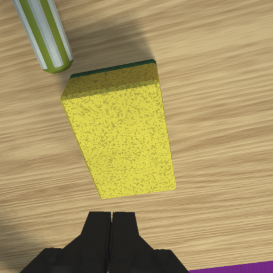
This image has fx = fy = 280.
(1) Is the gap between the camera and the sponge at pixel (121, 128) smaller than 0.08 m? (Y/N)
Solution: N
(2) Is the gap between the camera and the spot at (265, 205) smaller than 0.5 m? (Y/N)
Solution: Y
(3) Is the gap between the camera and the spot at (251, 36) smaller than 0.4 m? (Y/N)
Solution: Y
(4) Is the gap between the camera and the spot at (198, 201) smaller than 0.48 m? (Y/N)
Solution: Y
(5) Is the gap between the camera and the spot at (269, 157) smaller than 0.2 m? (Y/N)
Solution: N
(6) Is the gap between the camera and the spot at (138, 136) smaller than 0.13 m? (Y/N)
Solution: N
